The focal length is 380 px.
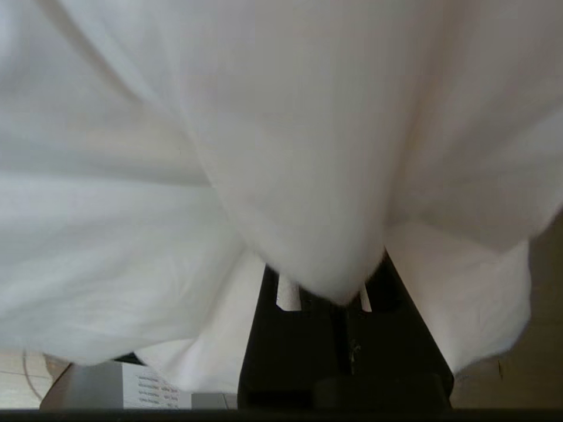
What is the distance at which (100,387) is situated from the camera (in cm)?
54.3

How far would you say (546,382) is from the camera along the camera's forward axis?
1.927 ft

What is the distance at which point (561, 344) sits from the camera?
571 millimetres

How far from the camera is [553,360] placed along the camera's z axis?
57.8 cm

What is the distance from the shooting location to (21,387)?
987mm

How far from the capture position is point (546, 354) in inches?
22.87

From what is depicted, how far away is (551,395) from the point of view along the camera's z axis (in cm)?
58.8
